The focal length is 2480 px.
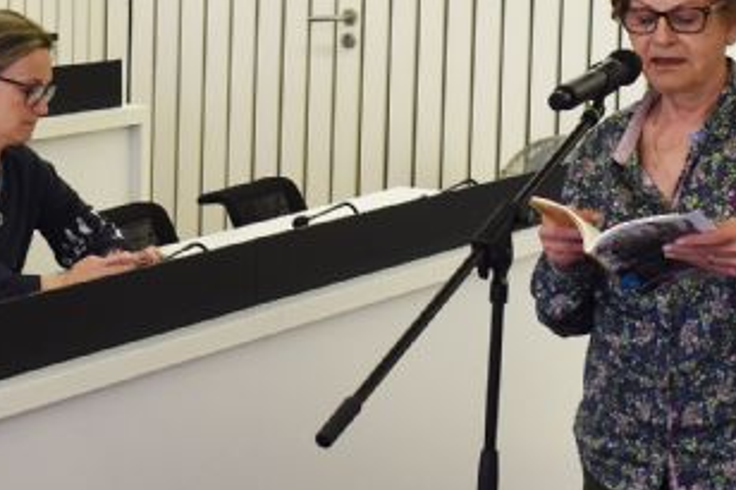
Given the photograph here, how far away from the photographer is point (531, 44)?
9333 mm

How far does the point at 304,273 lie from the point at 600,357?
5.29 feet

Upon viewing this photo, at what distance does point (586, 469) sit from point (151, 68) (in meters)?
6.66

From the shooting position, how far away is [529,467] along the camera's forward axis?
6053 mm

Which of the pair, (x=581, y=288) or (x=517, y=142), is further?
(x=517, y=142)

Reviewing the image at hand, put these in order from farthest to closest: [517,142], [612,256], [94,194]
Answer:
[517,142], [94,194], [612,256]

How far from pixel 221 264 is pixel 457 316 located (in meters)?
1.01

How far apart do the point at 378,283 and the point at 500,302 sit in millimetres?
1909

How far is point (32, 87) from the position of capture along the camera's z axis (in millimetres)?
4906

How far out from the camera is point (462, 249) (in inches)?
229

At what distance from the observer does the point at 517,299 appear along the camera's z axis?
5921 mm

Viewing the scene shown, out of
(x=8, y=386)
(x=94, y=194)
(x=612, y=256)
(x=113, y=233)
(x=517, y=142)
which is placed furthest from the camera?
(x=517, y=142)

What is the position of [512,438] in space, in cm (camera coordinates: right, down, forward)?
(34, 46, 595)

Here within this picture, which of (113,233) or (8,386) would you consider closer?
(8,386)

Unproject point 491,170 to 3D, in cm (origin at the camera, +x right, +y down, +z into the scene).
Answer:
(47, -29, 956)

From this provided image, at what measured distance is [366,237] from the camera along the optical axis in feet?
17.6

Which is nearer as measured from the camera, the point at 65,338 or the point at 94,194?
the point at 65,338

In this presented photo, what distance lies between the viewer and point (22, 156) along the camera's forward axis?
512 cm

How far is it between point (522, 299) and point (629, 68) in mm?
2481

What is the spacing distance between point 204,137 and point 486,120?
1234 mm

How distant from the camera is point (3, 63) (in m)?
4.86

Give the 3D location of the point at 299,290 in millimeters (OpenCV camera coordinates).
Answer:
(-140, 93, 5088)

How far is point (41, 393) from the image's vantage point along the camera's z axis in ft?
13.7
